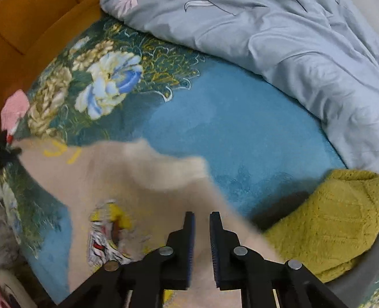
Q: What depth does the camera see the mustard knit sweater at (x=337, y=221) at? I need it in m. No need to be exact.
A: 0.15 m from the camera.
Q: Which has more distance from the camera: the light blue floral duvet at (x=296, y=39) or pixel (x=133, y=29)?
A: Pixel (x=133, y=29) is the more distant one.
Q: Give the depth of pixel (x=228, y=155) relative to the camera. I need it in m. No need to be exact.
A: It's 0.30 m away.
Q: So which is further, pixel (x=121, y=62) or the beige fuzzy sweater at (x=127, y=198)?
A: My answer is pixel (x=121, y=62).
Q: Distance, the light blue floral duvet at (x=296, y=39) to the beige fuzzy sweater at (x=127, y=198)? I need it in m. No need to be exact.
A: Looks like 0.42 m.
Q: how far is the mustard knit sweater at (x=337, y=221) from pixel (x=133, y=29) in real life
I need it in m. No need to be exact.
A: 0.63 m or so.
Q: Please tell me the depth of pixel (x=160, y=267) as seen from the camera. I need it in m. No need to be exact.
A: Maybe 0.06 m.
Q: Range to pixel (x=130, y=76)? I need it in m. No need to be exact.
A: Its depth is about 0.37 m.
